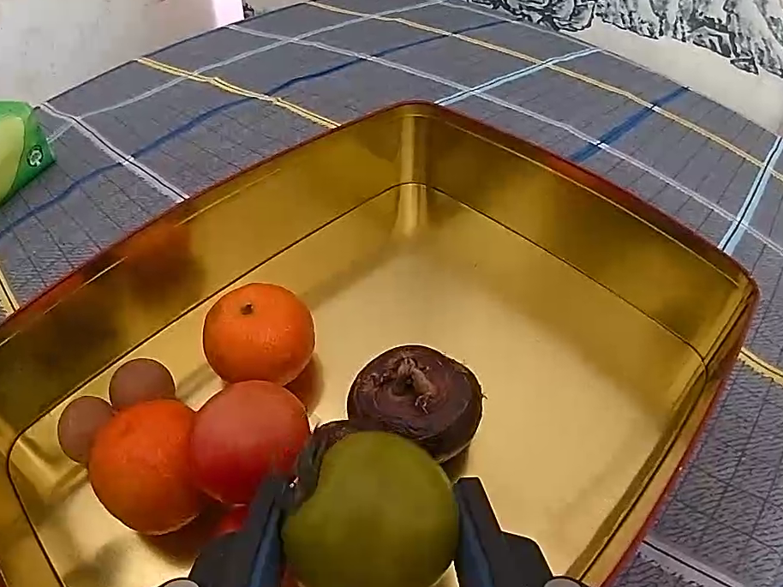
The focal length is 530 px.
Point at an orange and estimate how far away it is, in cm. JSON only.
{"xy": [259, 330], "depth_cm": 16.7}
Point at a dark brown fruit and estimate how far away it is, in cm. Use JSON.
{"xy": [415, 392], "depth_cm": 15.3}
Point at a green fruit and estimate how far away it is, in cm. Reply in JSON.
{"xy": [373, 539], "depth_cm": 9.6}
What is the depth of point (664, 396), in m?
0.178
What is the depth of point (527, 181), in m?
0.211
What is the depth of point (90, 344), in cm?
18.0
